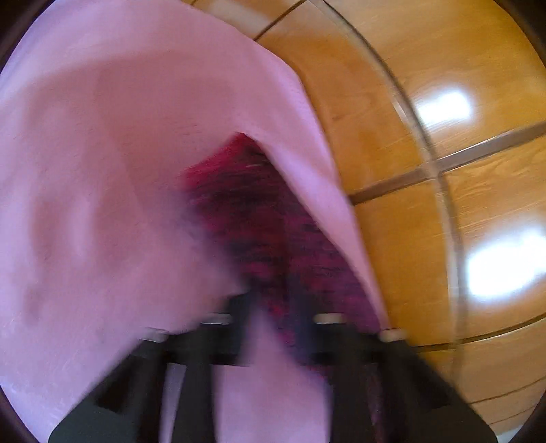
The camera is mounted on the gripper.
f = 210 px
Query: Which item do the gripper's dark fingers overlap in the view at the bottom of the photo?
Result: a dark maroon cloth-like item
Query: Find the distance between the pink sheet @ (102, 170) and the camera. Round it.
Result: 9 centimeters
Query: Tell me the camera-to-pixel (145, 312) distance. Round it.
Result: 9 centimeters
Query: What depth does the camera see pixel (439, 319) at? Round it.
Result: 30 centimeters
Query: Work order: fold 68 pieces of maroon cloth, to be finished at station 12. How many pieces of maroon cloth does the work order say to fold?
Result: The work order says to fold 68 pieces.
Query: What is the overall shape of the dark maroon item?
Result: long and narrow
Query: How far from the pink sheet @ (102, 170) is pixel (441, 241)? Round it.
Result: 42 centimeters
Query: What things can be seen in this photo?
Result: A pinkish sheet, a dark maroon cloth-like item, a shiny brown panelled surface and blurry dark gripper fingers.
